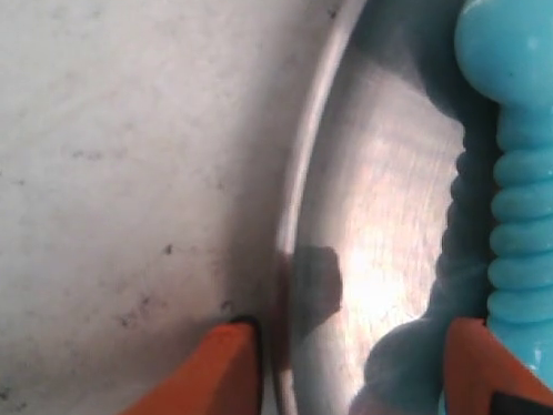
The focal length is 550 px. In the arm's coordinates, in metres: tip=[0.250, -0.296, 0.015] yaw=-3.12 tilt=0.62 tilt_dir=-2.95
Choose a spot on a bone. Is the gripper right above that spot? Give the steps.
Bone: pixel (536, 226)
Spot straight below the gripper: (323, 332)
Offset right in the picture ≈ 0.052 m
Offset up in the picture ≈ 0.023 m
Picture right, in the arm's axes = (cos(yaw), sin(yaw)) = (cos(-3.12), sin(-3.12)) = (-1.000, -0.022)
Picture up, in the arm's axes = (-sin(yaw), cos(yaw)) = (0.022, -1.000)
Move = offset right * picture right + offset up * picture up = 0.052 * (-1.000, -0.022) + 0.023 * (0.022, -1.000) = (-0.051, -0.024) m
Goal = tip + move = (0.250, -0.296) + (-0.051, -0.024) = (0.199, -0.320) m
Distance to move = sqrt((-0.051)^2 + (-0.024)^2) = 0.056 m
Lined up (within 0.02 m)? 0.056 >= 0.02, so no
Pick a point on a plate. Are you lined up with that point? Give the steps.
Plate: pixel (373, 191)
Spot straight below the gripper: (323, 332)
Offset right in the picture ≈ 0.016 m
Offset up in the picture ≈ 0.033 m
Picture right, in the arm's axes = (cos(yaw), sin(yaw)) = (cos(-3.12), sin(-3.12)) = (-1.000, -0.022)
Picture up, in the arm's axes = (-sin(yaw), cos(yaw)) = (0.022, -1.000)
Move = offset right * picture right + offset up * picture up = 0.016 * (-1.000, -0.022) + 0.033 * (0.022, -1.000) = (-0.015, -0.033) m
Goal = tip + move = (0.250, -0.296) + (-0.015, -0.033) = (0.235, -0.329) m
Distance to move = sqrt((-0.015)^2 + (-0.033)^2) = 0.036 m
Lined up (within 0.02 m)? 0.036 >= 0.02, so no
